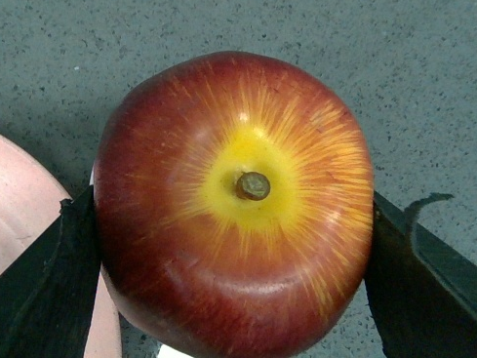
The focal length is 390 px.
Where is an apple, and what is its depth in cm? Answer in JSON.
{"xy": [233, 177], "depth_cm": 8.4}
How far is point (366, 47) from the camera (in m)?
0.268
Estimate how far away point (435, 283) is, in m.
0.070
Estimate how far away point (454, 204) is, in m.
0.239
